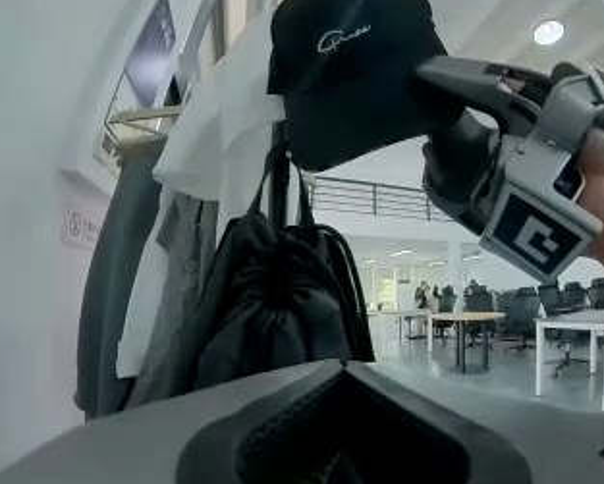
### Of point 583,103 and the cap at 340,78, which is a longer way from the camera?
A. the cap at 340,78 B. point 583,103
A. the cap at 340,78

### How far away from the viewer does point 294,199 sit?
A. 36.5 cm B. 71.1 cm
A. 36.5 cm

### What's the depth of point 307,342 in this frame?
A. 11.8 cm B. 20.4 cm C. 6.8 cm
B. 20.4 cm

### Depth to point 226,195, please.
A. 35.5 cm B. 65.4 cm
A. 35.5 cm

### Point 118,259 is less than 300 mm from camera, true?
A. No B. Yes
A. No

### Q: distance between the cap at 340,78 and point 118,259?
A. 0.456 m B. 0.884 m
A. 0.456 m

